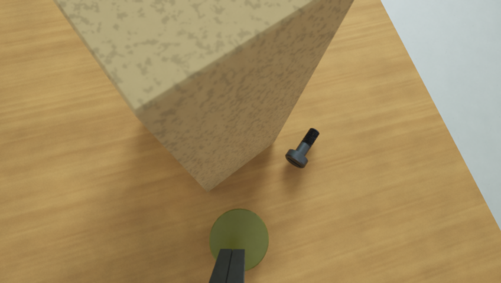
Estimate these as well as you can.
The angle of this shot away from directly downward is 17°.
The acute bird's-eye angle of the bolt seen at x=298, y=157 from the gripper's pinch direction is 56°.
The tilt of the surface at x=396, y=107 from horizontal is 0°.
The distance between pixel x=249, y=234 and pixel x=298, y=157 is 7 centimeters.
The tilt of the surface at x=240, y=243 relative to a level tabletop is 0°.
